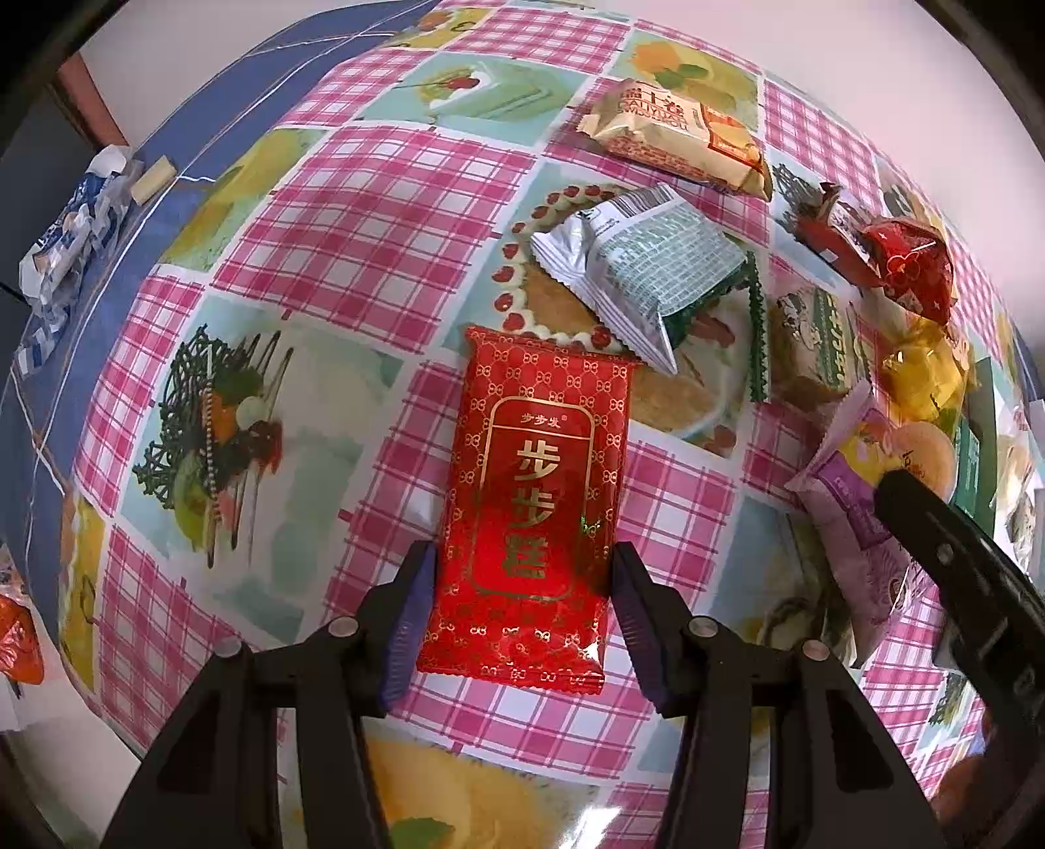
| the red snack packet @ (542, 420) width, estimated | 5 cm |
| sensor-to-red snack packet @ (542, 420) distance | 12 cm |
